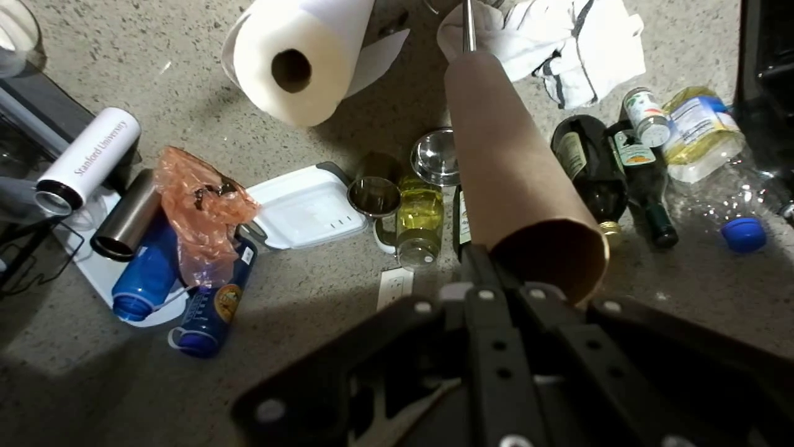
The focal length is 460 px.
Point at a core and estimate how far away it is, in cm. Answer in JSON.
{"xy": [508, 155], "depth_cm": 18.7}
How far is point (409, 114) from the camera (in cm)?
80.7
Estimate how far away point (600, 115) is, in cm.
78.1
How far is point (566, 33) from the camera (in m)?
0.646
